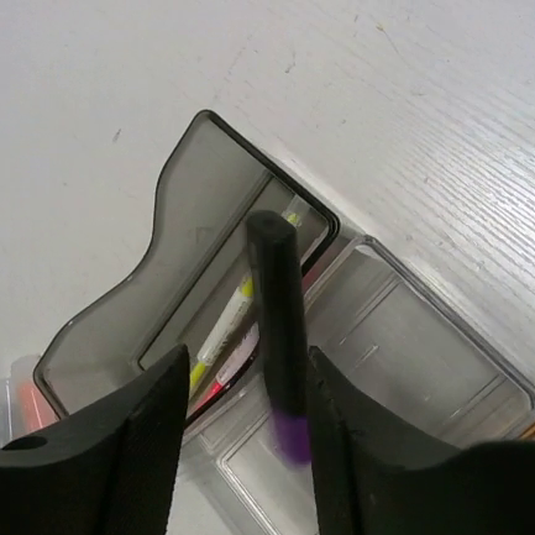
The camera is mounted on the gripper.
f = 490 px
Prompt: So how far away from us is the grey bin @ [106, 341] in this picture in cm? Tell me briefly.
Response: The depth is 27.0 centimetres.

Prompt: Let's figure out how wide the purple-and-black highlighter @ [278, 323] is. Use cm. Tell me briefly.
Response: Probably around 1.7 centimetres.

